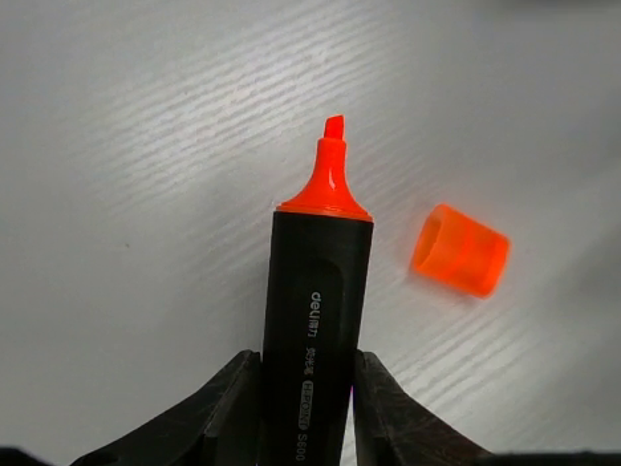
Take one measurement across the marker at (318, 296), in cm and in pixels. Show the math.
Physical size ≈ 2.7 cm
Edges: (268, 292), (363, 300)
Apparent size = √((363 − 268)² + (300 − 292)²) = 95 px
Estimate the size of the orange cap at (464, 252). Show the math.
Physical size ≈ 3.3 cm
Edges: (421, 234), (502, 268)
Apparent size = √((502 − 421)² + (268 − 234)²) = 88 px
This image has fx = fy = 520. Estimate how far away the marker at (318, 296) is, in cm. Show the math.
Distance from the camera = focal length × physical size ÷ apparent size = 520 × 2.7 ÷ 95 = 14.8 cm
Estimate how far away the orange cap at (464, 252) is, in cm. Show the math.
Distance from the camera = focal length × physical size ÷ apparent size = 520 × 3.3 ÷ 88 = 19.5 cm
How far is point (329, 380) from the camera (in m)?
0.116
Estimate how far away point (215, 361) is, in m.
0.177
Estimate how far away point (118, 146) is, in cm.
16.8
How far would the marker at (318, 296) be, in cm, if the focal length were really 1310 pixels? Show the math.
Distance from the camera = focal length × physical size ÷ apparent size = 1310 × 2.7 ÷ 95 = 37.2 cm
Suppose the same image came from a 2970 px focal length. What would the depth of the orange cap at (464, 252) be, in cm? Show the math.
Distance from the camera = focal length × physical size ÷ apparent size = 2970 × 3.3 ÷ 88 = 111.4 cm
